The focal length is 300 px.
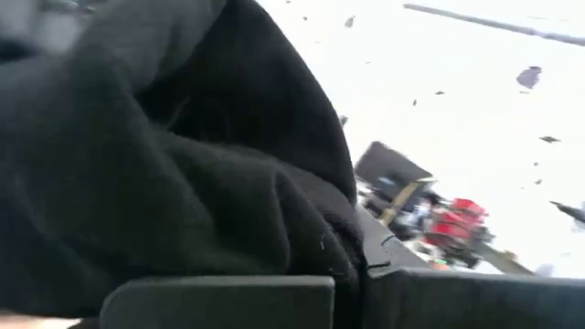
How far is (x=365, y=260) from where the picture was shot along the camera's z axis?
0.216ft

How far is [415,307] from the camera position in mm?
44

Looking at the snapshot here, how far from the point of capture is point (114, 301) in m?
0.034

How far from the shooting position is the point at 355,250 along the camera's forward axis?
0.070 m

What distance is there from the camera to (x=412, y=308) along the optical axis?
45 mm

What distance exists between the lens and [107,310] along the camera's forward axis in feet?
0.113

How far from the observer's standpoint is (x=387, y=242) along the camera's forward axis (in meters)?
0.073

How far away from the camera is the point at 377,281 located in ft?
0.191
